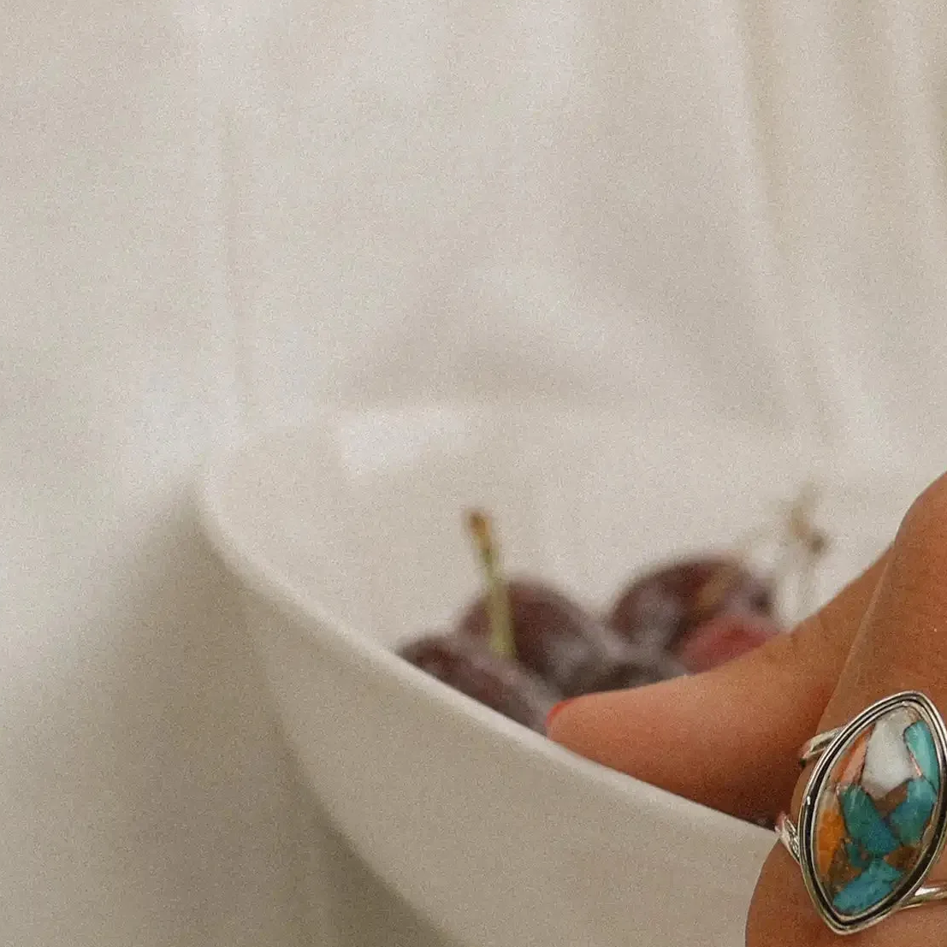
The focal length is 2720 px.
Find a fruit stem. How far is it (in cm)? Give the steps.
Position in the image: (493, 585)
Edges: (477, 511), (512, 660)
Span in the image = sqrt((512 - 477)^2 + (660 - 511)^2) = 153 px
Real span: about 2.0 cm
Depth = focal length * real span / span in the image = 2720 * 2.0 / 153 = 35.6 cm
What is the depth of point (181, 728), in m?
0.352
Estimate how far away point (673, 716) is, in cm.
26.8
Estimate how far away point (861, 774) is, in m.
0.238
